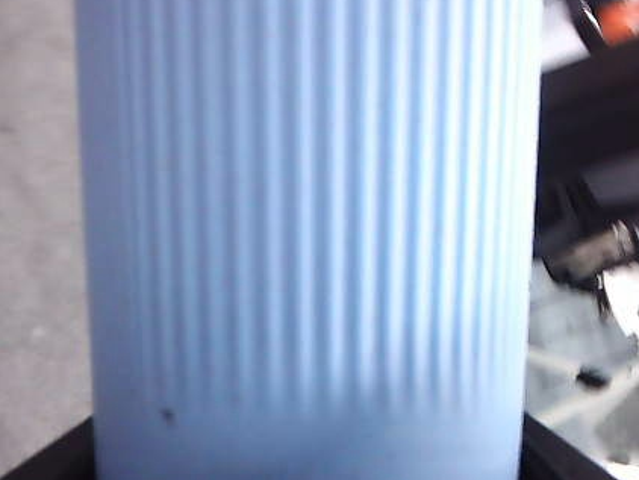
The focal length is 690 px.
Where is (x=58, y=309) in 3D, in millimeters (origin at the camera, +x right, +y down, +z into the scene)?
(-112, 30, 292)

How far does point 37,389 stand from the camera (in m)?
0.268

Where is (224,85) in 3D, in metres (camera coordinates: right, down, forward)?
(-0.010, -0.016, 0.071)

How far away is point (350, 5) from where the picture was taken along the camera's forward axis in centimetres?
7.1

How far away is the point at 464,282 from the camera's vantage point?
0.080m

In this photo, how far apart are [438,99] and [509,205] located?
0.017 meters

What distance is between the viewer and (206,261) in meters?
0.074

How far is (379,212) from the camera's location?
0.074 meters

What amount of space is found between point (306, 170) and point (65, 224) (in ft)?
0.880

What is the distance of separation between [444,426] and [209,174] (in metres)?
0.040

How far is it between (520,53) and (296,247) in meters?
0.035

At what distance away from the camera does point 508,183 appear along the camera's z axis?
0.082 meters

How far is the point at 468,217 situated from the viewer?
0.258ft

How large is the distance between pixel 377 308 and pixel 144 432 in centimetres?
3.1

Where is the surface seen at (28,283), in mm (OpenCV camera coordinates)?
(-121, 18, 285)

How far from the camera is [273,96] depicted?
7.1cm

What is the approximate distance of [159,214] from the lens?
7.5 cm

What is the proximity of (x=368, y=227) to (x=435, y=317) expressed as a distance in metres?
0.013
